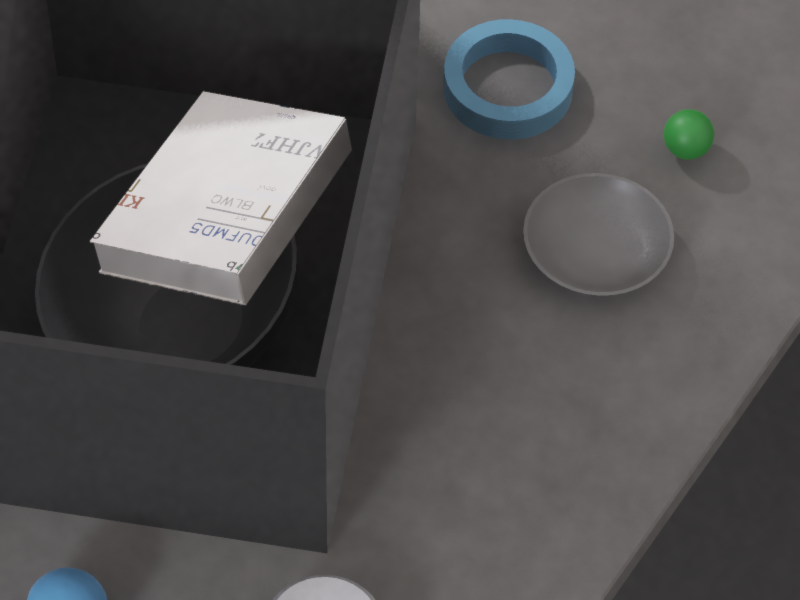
What's the camera's distance to pixel [522, 286]? (in m) Leave out the unit.
2.03

what is distance of the book @ [222, 197] to the camera
(in m) Leave out the unit.
1.88

camera to the ball @ [688, 134] distance pls
(in m) Leave out the unit.
2.07

Distance between the ball @ [688, 134] and the book @ [222, 197] please
(in m) Leave out the unit.
0.40

